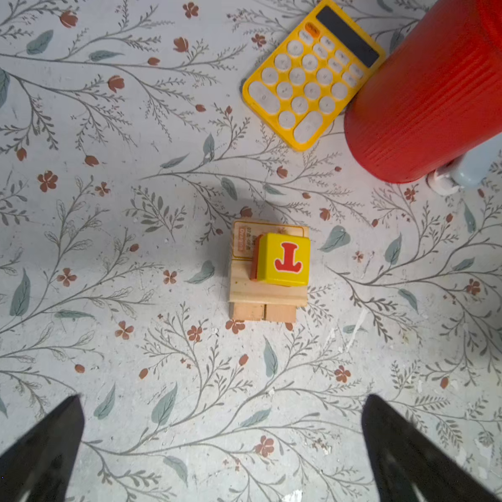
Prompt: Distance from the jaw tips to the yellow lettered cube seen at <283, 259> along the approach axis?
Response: The yellow lettered cube seen at <283, 259> is 96 mm ahead.

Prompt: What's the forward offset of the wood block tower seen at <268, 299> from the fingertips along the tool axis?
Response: 111 mm more.

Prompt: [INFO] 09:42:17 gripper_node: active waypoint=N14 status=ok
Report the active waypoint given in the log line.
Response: The active waypoint is N14.

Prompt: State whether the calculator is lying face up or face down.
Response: Face up

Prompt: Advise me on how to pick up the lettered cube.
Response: Grip opposite sides gently and lift straight up.

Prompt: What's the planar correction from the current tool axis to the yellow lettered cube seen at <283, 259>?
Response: Correction is 41 mm to the right and 3 mm up.

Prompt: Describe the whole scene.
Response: A small stack of wooden blocks with a yellow lettered cube on it sits on a pale surface patterned with leaves and flowers. A yellow calculator and a large red ribbed object are near the top right. Two dark gripper fingers show at the bottom corners.

